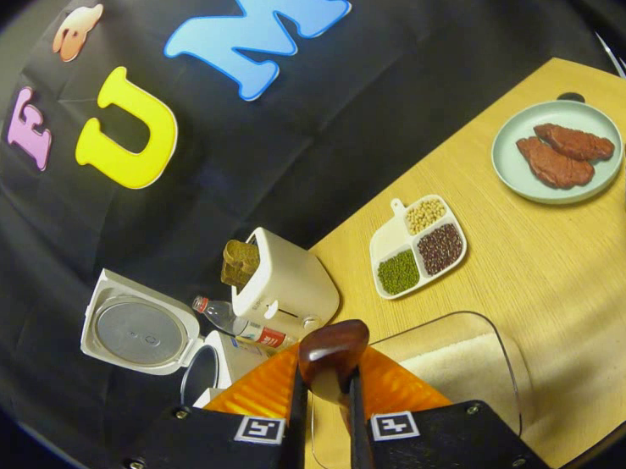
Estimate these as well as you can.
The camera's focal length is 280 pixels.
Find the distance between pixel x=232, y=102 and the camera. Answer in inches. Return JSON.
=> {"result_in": 20.8}
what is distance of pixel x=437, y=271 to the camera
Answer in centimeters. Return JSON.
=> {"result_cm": 35.4}
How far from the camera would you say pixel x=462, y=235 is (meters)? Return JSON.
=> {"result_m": 0.344}
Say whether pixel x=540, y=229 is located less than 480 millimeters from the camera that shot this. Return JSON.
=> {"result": true}
